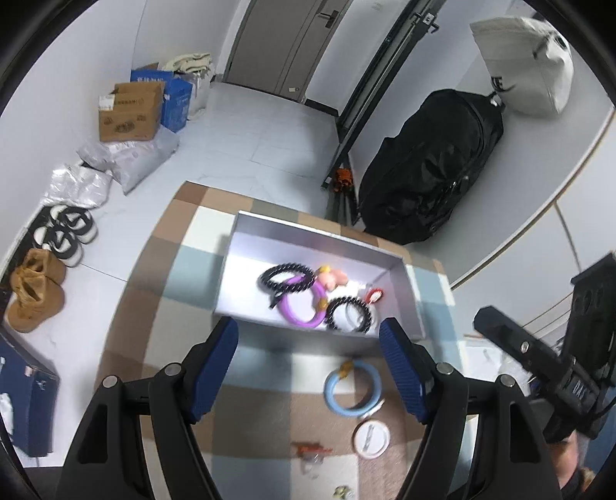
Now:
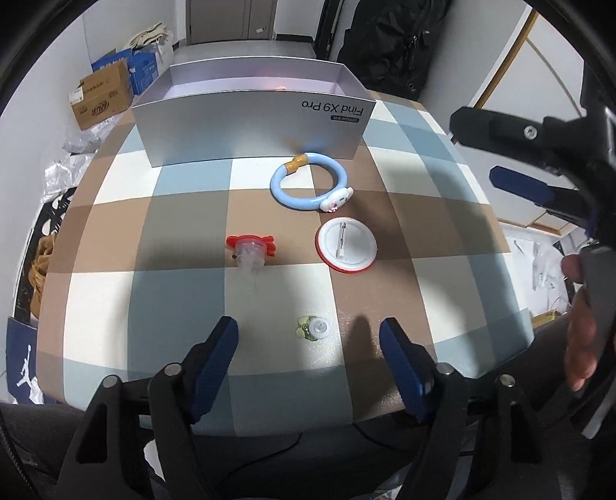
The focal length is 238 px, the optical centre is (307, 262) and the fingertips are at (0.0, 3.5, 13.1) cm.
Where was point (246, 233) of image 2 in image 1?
[305, 438]
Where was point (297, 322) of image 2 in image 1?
[334, 491]
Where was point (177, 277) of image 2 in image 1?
[253, 467]
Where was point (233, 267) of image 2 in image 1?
[296, 459]
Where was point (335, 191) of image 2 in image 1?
[371, 402]
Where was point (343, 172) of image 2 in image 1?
[379, 384]
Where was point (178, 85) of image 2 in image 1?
[239, 233]
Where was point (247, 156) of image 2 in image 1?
[304, 351]
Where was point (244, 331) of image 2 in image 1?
out of view
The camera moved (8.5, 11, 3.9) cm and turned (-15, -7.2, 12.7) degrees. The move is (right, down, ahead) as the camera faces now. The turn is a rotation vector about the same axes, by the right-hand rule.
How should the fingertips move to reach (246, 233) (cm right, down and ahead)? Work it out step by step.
In image 1: (305, 438)
Lens distortion: too large to triangulate
Depth by eye ≈ 14.7 cm
Right of the camera = (x - centre x) * depth / focal length = (246 - 307) * 14.7 / 238 = -3.8 cm
Down from the camera = (y - centre y) * depth / focal length = (233 - 262) * 14.7 / 238 = -1.8 cm
Offset = (right, down, depth) - fingertips = (-3.8, -1.8, 14.7) - (0.0, 3.5, 13.1) = (-3.8, -5.3, 1.6) cm
Between the fingers? no
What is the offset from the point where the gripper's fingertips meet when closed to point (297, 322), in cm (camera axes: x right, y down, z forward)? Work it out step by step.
In image 1: (334, 491)
Lens distortion: too large to triangulate
Depth by eye ≈ 12.8 cm
Right of the camera = (x - centre x) * depth / focal length = (297 - 307) * 12.8 / 238 = -0.5 cm
Down from the camera = (y - centre y) * depth / focal length = (322 - 262) * 12.8 / 238 = 3.2 cm
Offset = (right, down, depth) - fingertips = (-0.5, 3.2, 12.8) - (0.0, 3.5, 13.1) = (-0.5, -0.3, -0.3) cm
Between the fingers? yes
